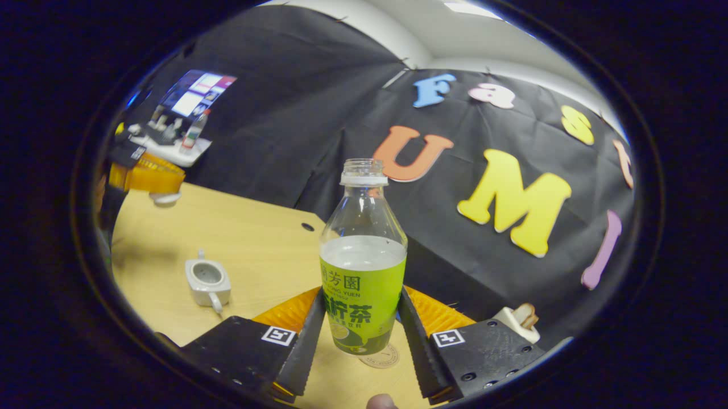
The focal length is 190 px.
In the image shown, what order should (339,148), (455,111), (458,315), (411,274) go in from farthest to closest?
(339,148), (455,111), (411,274), (458,315)

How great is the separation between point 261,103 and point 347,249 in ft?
3.934

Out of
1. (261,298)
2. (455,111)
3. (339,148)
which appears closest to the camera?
(261,298)

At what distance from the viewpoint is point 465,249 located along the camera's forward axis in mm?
498

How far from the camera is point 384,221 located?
112 millimetres

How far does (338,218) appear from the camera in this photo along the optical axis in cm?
11.3

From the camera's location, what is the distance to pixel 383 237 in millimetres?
107

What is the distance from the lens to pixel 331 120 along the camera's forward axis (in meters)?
0.987

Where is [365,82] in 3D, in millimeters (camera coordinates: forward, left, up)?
(986, 6, 1017)

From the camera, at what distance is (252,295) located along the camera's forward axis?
0.822 ft

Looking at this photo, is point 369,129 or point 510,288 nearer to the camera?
point 510,288

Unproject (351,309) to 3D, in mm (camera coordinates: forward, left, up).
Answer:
(101, 10, -73)

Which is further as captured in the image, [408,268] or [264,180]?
[264,180]

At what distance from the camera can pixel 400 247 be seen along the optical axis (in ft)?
0.362

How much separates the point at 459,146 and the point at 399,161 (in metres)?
0.280

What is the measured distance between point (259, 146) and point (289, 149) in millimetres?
185

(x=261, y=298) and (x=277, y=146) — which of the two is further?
(x=277, y=146)

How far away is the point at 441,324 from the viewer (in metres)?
0.076

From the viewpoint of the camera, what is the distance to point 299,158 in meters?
0.971

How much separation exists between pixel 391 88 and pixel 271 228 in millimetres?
1305

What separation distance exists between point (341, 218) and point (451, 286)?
536mm

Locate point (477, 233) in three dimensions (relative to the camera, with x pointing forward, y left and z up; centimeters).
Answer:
(49.5, -35.2, -8.8)

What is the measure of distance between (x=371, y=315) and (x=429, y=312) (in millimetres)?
38
